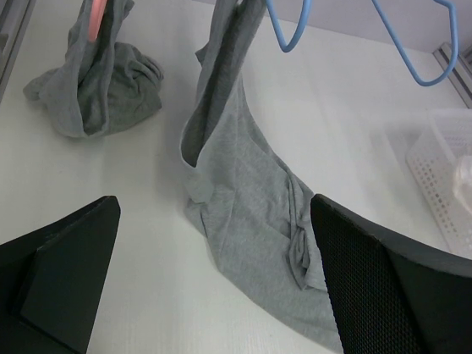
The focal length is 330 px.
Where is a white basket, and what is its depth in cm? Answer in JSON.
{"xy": [431, 159], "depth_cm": 56.7}
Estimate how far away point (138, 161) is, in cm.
47.8
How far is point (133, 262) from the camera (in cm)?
40.5
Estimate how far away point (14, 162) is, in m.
0.427
